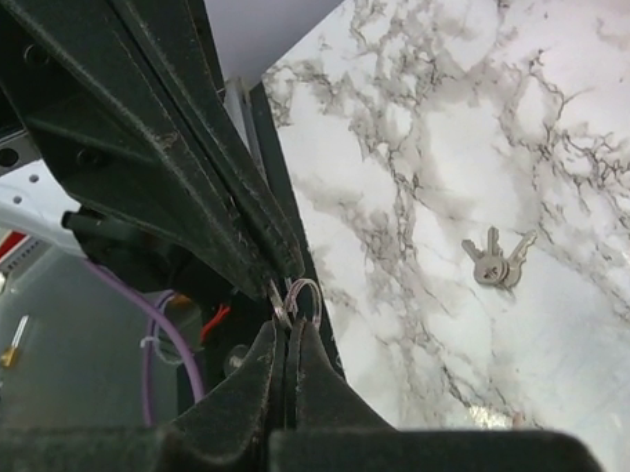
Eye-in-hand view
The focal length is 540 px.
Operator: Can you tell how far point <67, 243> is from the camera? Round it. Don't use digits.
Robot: fifteen inches
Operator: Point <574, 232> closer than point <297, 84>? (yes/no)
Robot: yes
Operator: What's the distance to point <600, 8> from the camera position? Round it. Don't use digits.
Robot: fifteen inches
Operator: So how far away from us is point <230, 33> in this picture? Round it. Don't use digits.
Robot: twenty-four inches
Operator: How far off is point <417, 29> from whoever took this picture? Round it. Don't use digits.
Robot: nineteen inches
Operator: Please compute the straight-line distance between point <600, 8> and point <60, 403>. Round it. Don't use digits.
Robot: twenty-four inches
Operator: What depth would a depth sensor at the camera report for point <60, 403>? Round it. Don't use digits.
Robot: twenty-three inches
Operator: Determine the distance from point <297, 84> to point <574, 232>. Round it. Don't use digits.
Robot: fourteen inches
